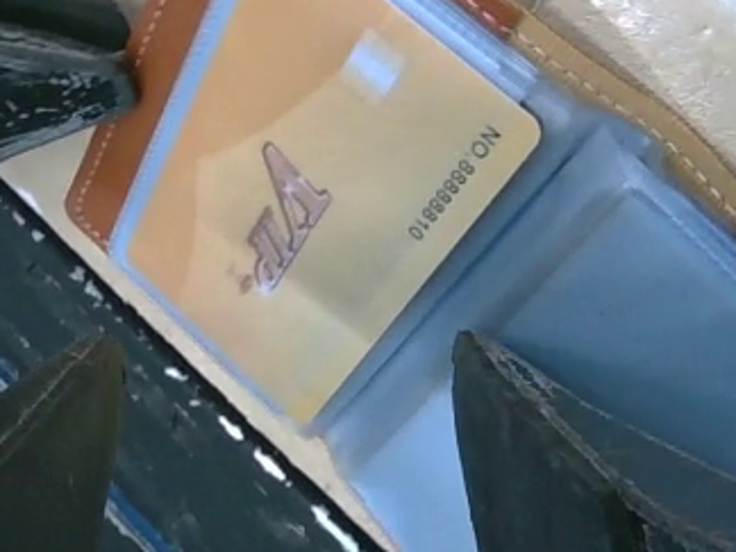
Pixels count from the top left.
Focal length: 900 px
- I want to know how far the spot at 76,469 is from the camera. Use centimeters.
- Approximately 11.4 cm.
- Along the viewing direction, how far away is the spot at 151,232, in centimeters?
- Approximately 18.7 cm.
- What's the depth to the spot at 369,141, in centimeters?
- Approximately 14.6 cm.
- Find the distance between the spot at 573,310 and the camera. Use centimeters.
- Approximately 13.8 cm.
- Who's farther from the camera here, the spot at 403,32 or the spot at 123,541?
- The spot at 123,541.
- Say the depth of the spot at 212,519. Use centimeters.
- Approximately 23.6 cm.
